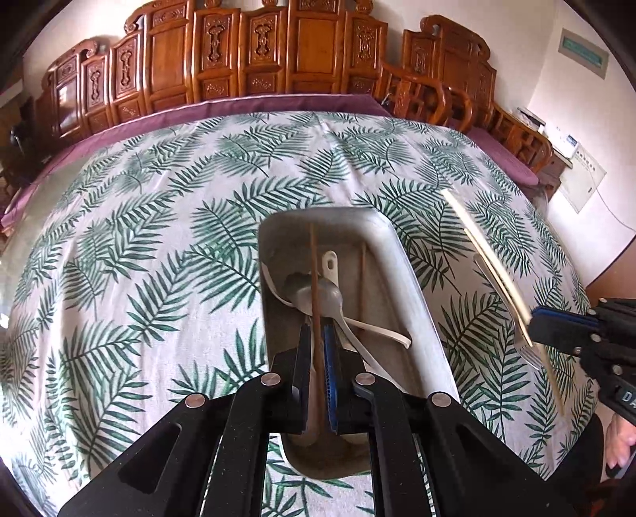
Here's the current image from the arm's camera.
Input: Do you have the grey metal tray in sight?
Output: Yes.
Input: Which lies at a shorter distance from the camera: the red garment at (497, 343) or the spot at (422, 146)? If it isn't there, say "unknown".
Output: unknown
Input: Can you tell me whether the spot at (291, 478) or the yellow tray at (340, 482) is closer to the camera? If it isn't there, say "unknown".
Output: unknown
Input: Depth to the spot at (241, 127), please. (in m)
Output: Around 0.425 meters.
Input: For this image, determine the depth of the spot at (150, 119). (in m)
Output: Around 0.737 meters.
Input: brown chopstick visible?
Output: Yes.
